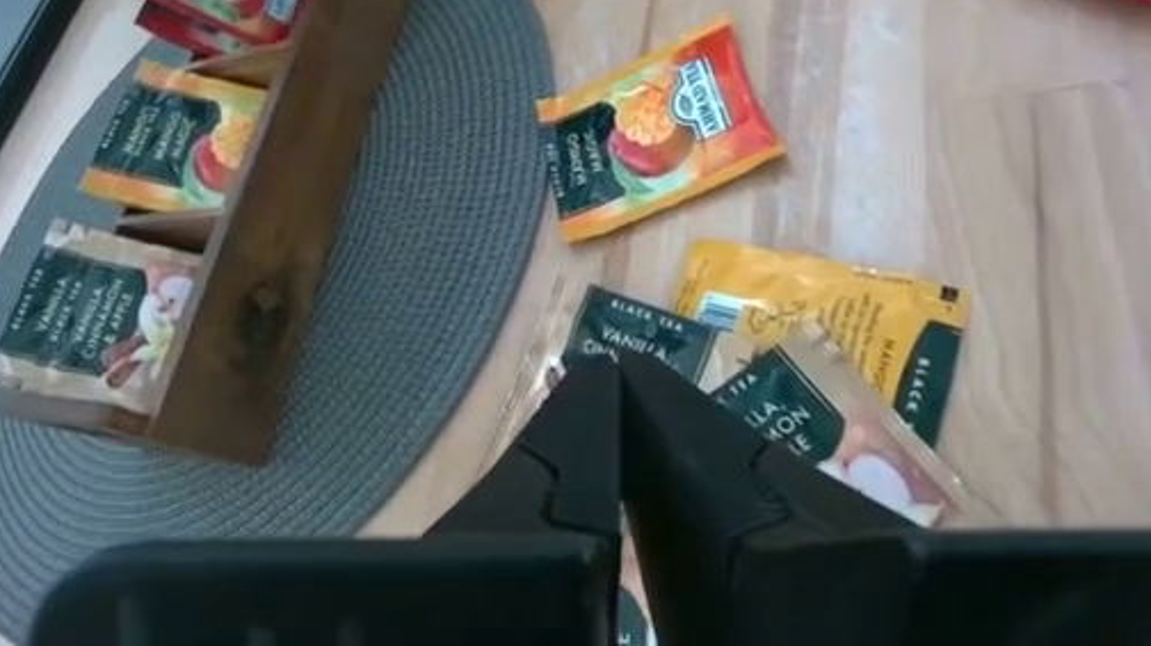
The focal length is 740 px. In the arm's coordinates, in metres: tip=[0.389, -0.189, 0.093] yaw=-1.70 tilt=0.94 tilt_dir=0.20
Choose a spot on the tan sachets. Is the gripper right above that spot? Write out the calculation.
Tan sachets: pixel (805, 425)
Where the gripper would land: (737, 493)
Offset right in the picture ≈ 0.021 m
Offset up in the picture ≈ 0.013 m
Picture right, in the arm's axes = (cos(yaw), sin(yaw)) = (cos(-1.70), sin(-1.70)) = (-0.129, -0.992)
Picture up, in the arm's axes = (-sin(yaw), cos(yaw)) = (0.992, -0.129)
Move = offset right · picture right + offset up · picture up = 0.021 · (-0.129, -0.992) + 0.013 · (0.992, -0.129) = (0.010, -0.023) m
New position = tip + move = (0.389, -0.189) + (0.010, -0.023) = (0.399, -0.212) m
Distance to move = √(0.010² + (-0.023)²) = 0.025 m
Lined up (within 0.02 m)? 0.025 ≥ 0.02, so no
